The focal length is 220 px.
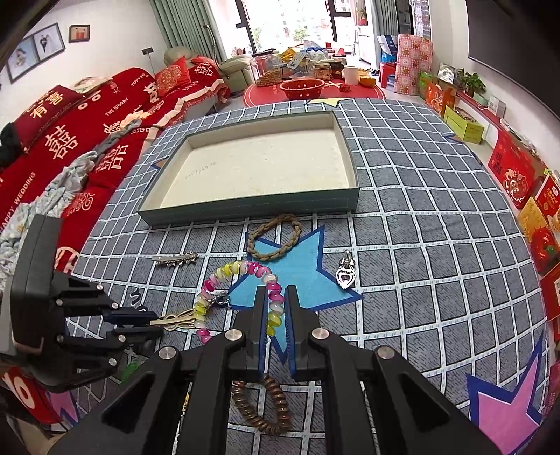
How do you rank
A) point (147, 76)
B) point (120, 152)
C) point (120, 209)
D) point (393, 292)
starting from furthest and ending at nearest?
point (147, 76) → point (120, 152) → point (120, 209) → point (393, 292)

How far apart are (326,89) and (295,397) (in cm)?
106.8

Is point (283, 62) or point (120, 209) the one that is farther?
point (283, 62)

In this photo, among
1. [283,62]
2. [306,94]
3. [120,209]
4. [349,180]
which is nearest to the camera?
[349,180]

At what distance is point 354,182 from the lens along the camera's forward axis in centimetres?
22.7

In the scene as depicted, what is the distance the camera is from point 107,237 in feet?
1.00

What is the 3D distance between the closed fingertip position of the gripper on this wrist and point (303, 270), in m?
0.08

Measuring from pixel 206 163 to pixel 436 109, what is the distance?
2312mm

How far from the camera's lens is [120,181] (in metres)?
0.81

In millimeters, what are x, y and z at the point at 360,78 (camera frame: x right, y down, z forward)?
(410, -762, 751)

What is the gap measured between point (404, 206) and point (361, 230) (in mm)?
68

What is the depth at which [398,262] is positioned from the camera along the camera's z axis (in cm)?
18.6

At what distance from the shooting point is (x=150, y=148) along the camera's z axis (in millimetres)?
474

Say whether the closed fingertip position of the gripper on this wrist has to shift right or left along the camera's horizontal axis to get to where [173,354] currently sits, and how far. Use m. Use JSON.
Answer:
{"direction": "left", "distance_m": 0.037}

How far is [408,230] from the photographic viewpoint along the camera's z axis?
0.20 m

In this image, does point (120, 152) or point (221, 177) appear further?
point (120, 152)

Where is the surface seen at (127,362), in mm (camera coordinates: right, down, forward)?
(-165, 138, 170)

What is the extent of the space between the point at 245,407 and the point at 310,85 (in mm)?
1005

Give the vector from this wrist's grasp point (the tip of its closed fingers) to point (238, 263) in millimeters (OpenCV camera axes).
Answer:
(-26, -20, 16)

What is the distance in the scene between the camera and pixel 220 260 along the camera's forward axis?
227 millimetres

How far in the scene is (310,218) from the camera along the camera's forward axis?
0.23 meters

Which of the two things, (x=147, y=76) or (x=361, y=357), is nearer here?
(x=361, y=357)

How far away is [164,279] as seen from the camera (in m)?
0.23

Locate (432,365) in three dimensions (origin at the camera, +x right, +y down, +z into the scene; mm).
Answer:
(135, 108, 122)

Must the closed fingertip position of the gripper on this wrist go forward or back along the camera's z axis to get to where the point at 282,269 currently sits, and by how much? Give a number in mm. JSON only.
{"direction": "forward", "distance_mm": 78}

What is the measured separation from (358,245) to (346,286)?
0.05 metres

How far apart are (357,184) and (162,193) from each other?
291mm
